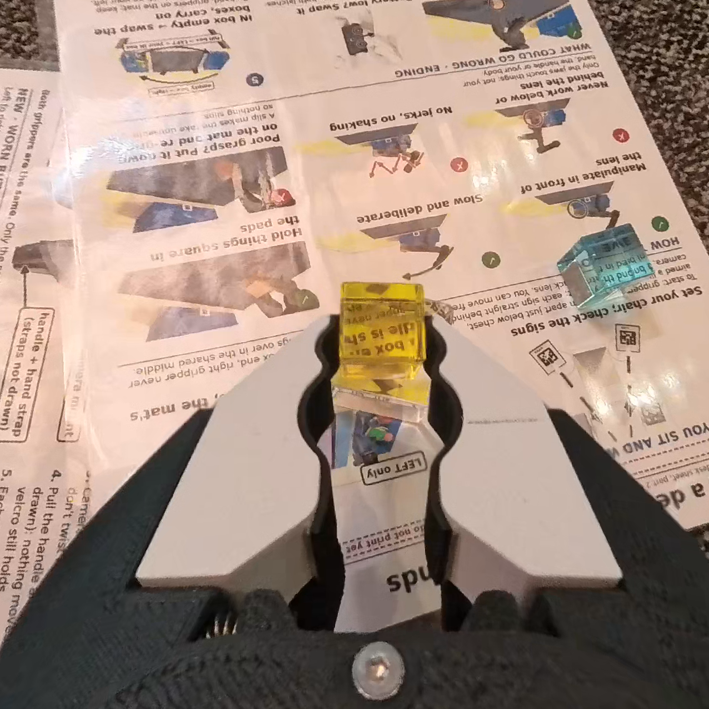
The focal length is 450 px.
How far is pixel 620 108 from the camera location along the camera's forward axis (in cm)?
22.8

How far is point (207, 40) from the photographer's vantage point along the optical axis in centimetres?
23.8

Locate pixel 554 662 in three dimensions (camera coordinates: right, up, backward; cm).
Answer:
(2.3, -3.5, -4.9)

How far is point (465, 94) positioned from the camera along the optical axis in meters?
0.23

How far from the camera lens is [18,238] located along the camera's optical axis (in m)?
0.21

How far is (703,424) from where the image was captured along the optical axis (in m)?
0.18

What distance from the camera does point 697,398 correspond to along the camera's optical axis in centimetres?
18.5

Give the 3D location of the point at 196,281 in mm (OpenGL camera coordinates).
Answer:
(-67, 31, -201)

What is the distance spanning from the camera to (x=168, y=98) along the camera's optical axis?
0.23m

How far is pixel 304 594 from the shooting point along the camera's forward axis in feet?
0.53

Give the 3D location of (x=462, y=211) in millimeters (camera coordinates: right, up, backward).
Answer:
(53, 68, -211)

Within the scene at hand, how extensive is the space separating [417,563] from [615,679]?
0.13m

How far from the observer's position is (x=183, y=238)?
20.7cm
